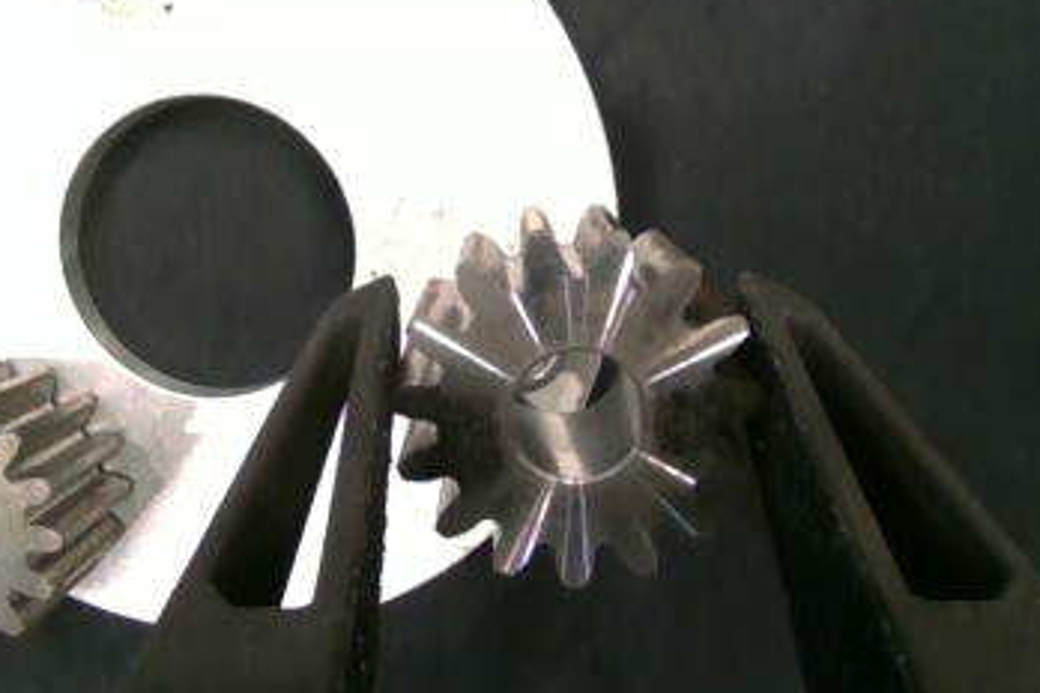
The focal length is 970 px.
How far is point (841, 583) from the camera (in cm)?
8.4
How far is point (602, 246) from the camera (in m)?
0.107
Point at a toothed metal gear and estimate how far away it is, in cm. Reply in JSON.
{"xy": [557, 383], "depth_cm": 11.0}
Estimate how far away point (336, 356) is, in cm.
10.3
